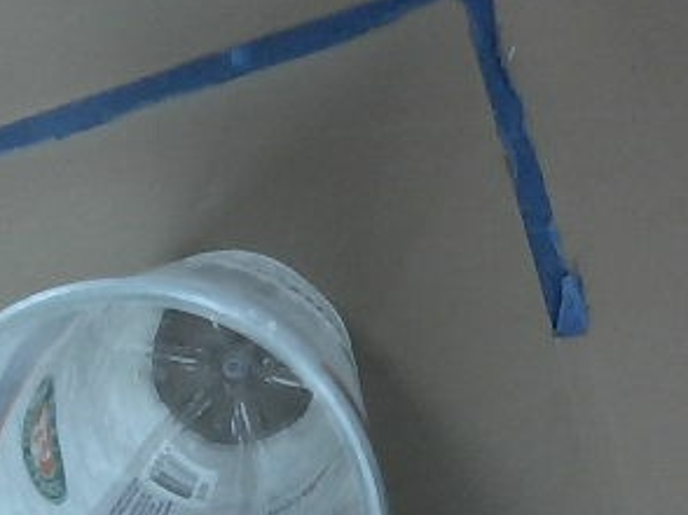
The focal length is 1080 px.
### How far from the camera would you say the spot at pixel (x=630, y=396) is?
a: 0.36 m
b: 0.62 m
a

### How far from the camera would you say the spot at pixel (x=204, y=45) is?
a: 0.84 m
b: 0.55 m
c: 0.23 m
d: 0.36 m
d

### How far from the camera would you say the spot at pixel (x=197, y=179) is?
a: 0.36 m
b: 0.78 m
a

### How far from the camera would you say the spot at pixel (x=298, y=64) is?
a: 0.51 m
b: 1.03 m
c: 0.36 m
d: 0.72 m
c

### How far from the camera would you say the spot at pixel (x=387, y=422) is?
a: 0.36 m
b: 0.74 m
a

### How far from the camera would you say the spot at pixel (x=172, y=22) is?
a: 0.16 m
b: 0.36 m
b

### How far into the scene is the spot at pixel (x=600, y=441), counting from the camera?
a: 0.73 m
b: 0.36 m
b

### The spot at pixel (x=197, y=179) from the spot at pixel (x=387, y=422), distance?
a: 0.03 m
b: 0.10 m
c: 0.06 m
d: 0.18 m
b

